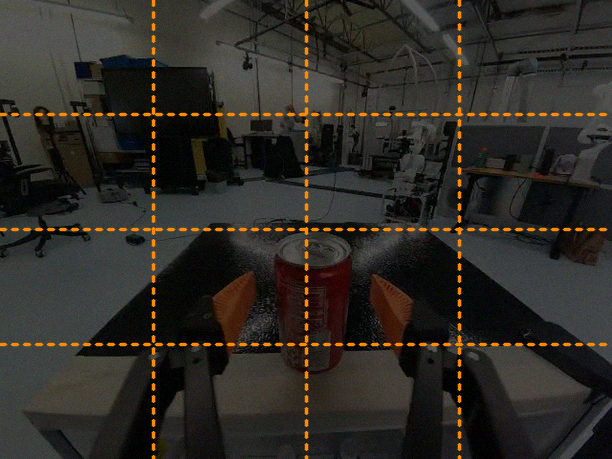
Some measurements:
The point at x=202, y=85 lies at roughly 3.1 metres from the camera.
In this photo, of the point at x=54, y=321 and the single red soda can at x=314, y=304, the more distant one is the point at x=54, y=321.
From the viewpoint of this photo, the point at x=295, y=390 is 0.2 metres away.
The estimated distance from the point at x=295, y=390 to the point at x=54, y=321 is 1.8 metres.
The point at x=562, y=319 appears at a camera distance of 1.4 metres.
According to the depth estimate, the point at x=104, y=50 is 4.1 metres from the camera.
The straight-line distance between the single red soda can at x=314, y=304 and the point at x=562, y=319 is 2.0 metres.
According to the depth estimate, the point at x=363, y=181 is 5.5 metres from the camera.
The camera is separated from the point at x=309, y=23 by 5.9 metres.
